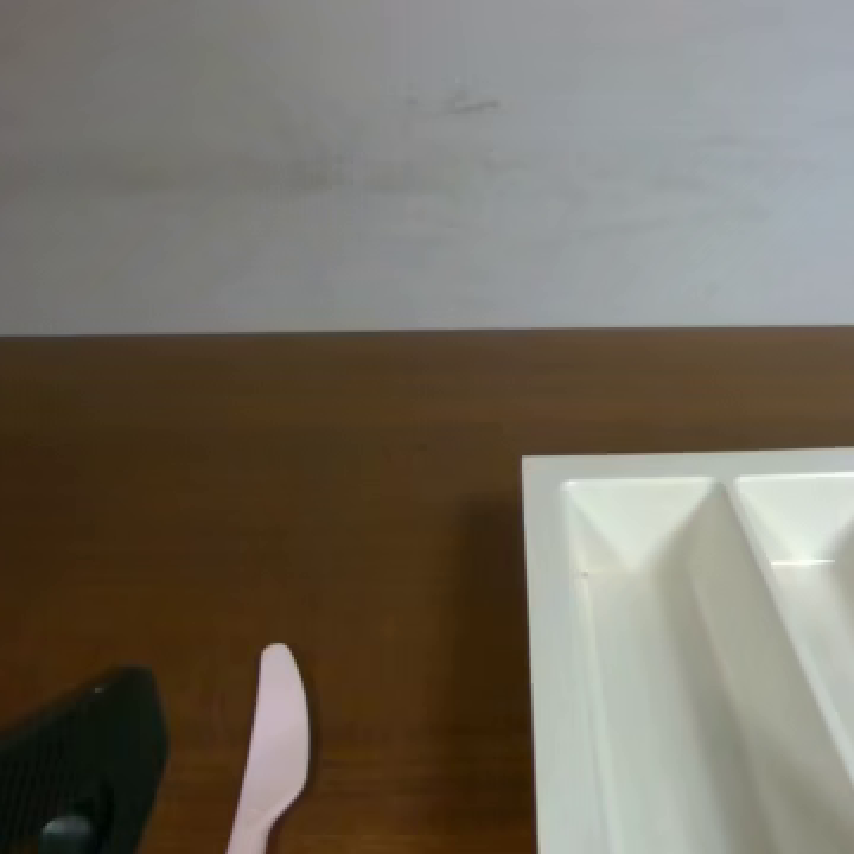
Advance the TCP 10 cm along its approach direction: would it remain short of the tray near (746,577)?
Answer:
yep
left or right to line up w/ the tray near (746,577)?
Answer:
right
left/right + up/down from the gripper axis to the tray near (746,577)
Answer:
right by 8.7 cm; down by 12.1 cm
